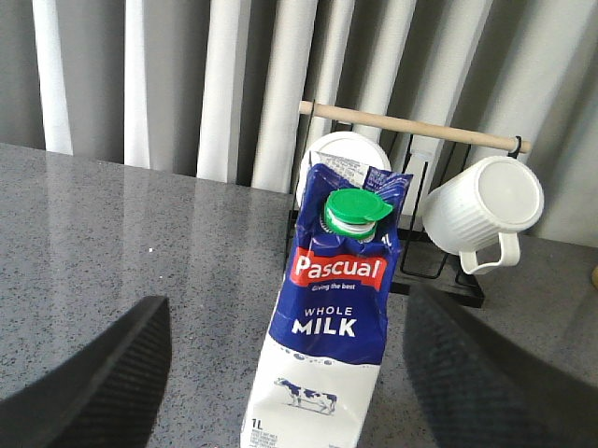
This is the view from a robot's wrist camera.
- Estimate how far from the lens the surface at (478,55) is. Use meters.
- 0.592 meters
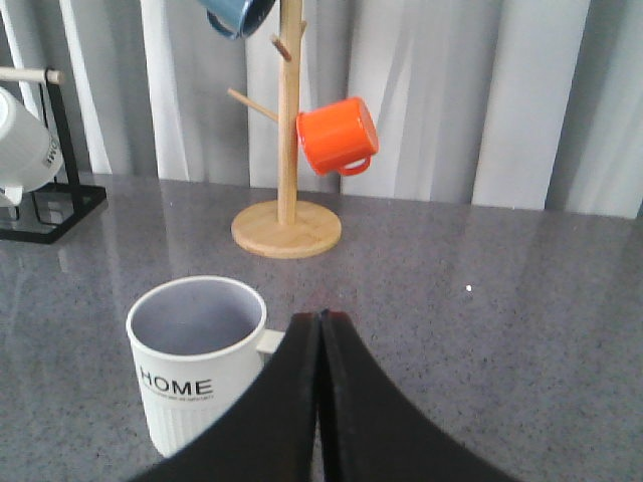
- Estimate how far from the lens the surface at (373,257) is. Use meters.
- 0.557 meters
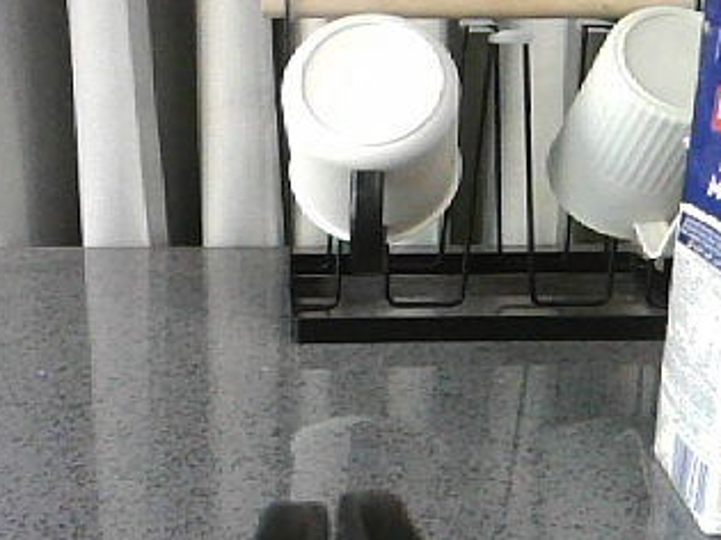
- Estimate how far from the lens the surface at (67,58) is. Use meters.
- 0.769 meters
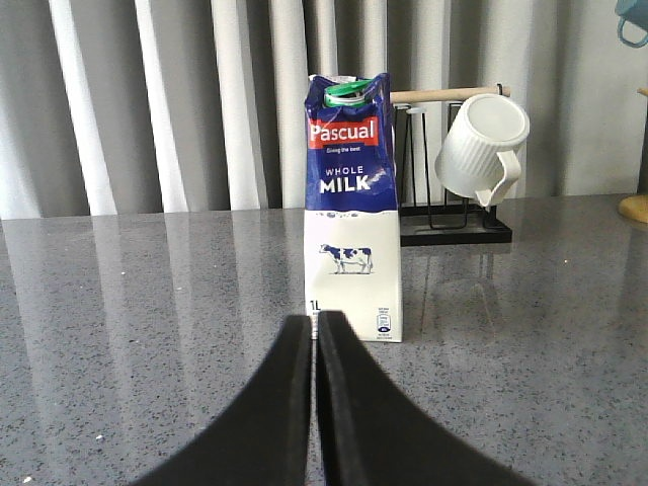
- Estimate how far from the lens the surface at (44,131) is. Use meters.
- 0.781 meters
